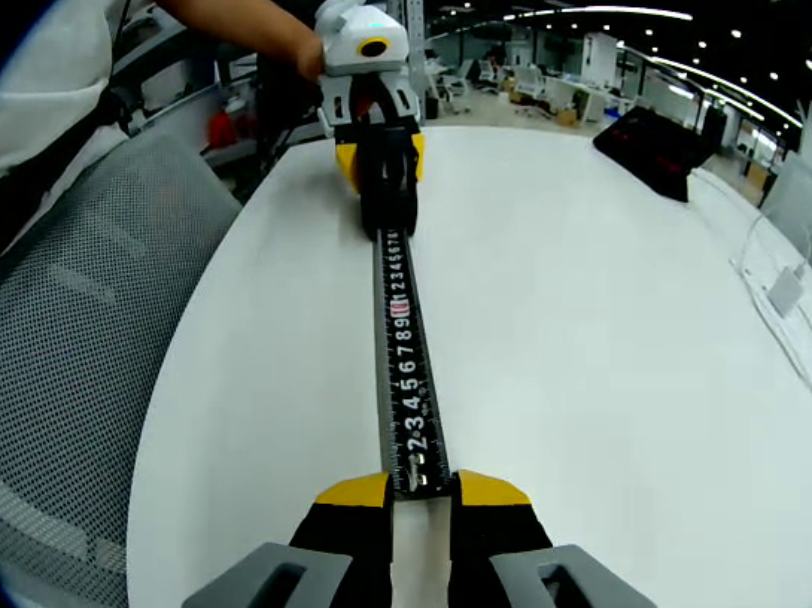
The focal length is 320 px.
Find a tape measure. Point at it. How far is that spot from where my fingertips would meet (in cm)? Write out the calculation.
Where the fingertips would meet: pixel (433, 461), depth ~ 12.5 cm
Tape measure: pixel (413, 443), depth ~ 12.5 cm
Ahead = object depth - fingertip depth = 12.5 - 12.5 = 0.0 cm
Right of the fingertips ~ -0.9 cm
Down from the fingertips ~ -0.9 cm
Total distance = sqrt(ahead**2 + right**2 + down**2) = sqrt(0.0**2 + (-0.9)**2 + (-0.9)**2) = 1.3 cm
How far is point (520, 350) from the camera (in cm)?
16.2
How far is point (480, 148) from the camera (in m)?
0.40
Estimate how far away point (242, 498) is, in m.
0.11
